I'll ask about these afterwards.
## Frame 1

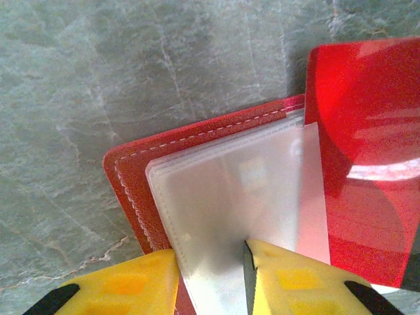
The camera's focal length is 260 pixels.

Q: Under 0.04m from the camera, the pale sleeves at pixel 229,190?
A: no
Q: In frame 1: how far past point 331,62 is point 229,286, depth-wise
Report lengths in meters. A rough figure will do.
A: 0.02m
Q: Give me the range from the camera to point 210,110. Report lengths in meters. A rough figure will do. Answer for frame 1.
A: 0.08m
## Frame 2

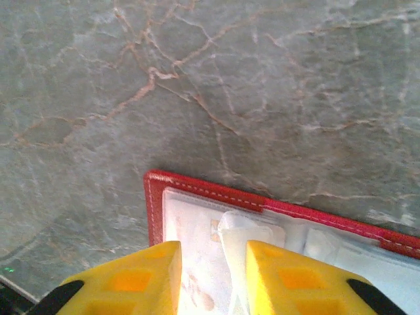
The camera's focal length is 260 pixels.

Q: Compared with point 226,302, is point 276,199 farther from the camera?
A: no
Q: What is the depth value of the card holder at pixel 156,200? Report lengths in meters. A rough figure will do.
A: 0.13m
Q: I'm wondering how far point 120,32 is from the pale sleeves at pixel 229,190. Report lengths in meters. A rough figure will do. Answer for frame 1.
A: 0.05m
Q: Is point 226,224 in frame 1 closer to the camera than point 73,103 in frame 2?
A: yes
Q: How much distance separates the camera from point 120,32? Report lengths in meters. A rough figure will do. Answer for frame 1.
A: 0.07m
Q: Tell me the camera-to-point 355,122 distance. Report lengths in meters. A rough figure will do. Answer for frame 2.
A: 0.08m
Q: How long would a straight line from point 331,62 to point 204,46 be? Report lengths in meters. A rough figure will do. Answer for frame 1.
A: 0.04m
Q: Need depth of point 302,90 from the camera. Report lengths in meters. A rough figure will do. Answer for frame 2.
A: 0.09m
